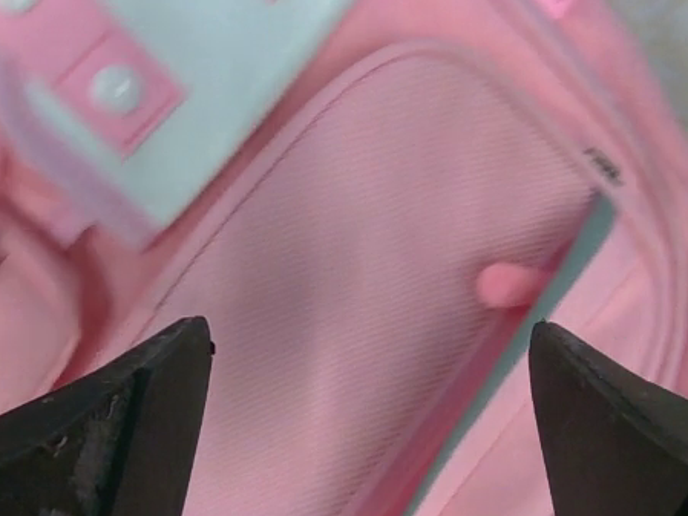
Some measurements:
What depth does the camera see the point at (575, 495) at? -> The z-distance from the camera to the point at (575, 495) is 11.3 cm.
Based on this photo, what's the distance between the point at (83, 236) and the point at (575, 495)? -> The direct distance between the point at (83, 236) and the point at (575, 495) works out to 14.0 cm.
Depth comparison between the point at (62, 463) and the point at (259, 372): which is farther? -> Of the point at (62, 463) and the point at (259, 372), the one sitting further away is the point at (259, 372).
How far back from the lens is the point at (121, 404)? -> The distance between the lens and the point at (121, 404) is 9.9 cm.
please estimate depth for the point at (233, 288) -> The distance from the camera to the point at (233, 288) is 19.2 cm.
